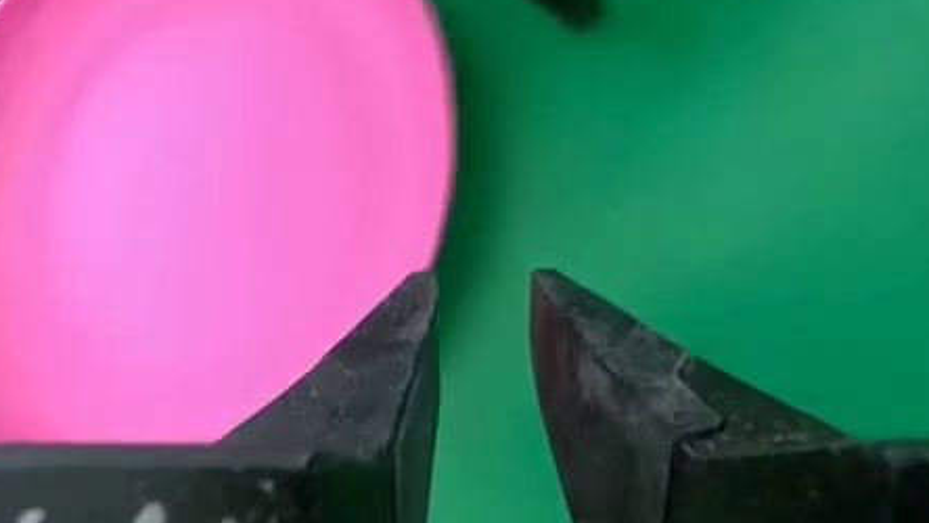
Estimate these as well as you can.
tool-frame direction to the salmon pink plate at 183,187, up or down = down
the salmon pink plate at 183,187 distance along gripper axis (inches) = 4.9
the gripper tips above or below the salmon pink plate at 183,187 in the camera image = below
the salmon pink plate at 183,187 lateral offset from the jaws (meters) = 0.096 left
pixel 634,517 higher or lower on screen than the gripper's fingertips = lower
